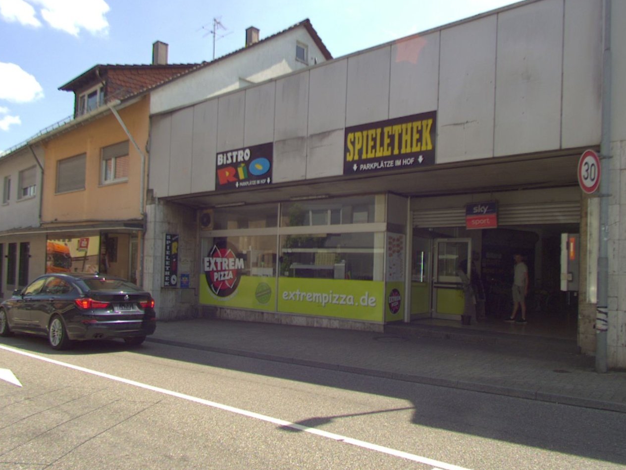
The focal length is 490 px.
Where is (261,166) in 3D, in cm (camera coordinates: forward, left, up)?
(1204, 125, 161)

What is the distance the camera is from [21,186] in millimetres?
22527

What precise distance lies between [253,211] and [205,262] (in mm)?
2155

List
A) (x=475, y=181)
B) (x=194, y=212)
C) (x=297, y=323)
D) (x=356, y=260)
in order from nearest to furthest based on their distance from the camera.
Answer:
(x=475, y=181) → (x=297, y=323) → (x=194, y=212) → (x=356, y=260)

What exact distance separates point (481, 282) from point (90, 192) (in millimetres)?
13330

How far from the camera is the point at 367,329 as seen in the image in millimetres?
11442

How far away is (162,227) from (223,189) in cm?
312

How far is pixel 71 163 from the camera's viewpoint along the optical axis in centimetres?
1857

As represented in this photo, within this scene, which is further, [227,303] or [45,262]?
[45,262]

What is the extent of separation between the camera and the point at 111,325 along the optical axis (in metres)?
8.73

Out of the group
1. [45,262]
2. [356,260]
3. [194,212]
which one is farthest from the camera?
[45,262]

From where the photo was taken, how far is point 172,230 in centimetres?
1495

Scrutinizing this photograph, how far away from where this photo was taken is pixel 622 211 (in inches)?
292

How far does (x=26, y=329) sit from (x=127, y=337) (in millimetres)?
3256

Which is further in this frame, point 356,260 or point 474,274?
point 356,260

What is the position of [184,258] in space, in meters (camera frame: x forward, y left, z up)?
(15.25, 4.01, -0.71)

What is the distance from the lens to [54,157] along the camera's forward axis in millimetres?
19322

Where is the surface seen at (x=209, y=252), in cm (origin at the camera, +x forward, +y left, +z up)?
(1564, 332, -54)

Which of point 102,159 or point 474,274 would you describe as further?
point 102,159

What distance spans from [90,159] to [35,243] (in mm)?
5268

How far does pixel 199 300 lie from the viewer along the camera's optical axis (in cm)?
1524

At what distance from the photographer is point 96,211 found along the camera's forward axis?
16.8 meters

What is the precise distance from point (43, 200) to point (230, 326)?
1155cm
